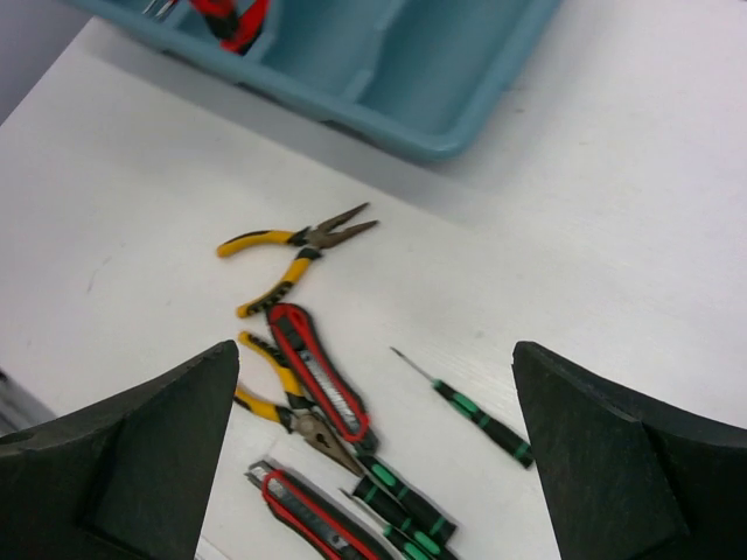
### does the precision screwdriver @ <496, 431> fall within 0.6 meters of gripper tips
yep

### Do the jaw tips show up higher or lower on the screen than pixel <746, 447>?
The jaw tips are higher in the image.

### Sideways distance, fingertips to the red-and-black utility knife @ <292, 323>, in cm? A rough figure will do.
Estimate: 7 centimeters to the left.

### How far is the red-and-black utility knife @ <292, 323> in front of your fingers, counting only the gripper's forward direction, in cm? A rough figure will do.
16 centimeters.

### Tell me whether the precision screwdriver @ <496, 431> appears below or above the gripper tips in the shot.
The precision screwdriver @ <496, 431> appears below the gripper tips in the shot.

